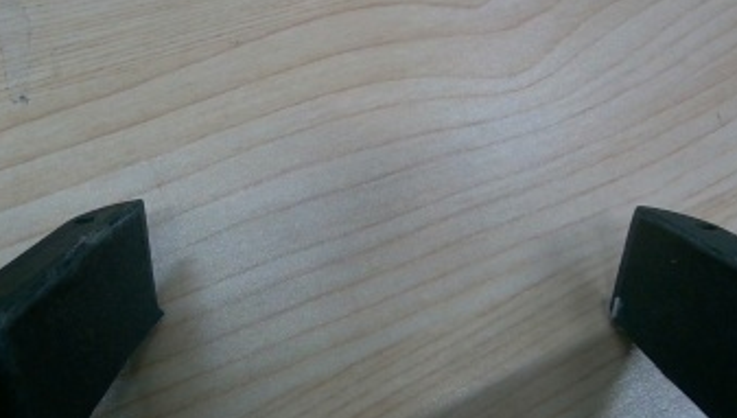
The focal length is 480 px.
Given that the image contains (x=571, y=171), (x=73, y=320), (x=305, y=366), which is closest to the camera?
(x=73, y=320)

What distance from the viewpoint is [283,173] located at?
111 mm

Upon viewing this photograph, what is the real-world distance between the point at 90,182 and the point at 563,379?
0.111 m

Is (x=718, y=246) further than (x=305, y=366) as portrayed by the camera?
No

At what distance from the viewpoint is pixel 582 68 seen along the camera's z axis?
129 millimetres

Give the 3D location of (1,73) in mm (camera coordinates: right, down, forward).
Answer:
(-96, -35, 117)

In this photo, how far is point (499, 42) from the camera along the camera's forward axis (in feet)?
0.429

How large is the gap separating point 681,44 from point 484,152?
0.068 meters

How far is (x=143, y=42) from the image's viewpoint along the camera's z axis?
0.124 m

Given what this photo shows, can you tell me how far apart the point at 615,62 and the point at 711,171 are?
36mm

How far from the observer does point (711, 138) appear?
0.122 m

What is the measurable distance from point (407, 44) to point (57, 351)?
107mm

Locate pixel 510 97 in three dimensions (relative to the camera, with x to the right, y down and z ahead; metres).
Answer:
(0.036, -0.029, 0.123)

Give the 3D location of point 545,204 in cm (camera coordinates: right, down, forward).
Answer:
(4.1, -0.1, 11.2)

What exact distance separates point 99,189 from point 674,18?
6.28 inches

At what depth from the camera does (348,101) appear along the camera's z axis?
120mm

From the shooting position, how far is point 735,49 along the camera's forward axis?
0.135 metres

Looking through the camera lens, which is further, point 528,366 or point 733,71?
point 733,71

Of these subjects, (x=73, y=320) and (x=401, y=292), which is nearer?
(x=73, y=320)

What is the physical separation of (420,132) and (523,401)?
0.063 meters

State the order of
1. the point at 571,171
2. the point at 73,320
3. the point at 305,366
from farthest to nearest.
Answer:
the point at 571,171, the point at 305,366, the point at 73,320

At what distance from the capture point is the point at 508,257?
10.6 centimetres

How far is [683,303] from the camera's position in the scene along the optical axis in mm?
76
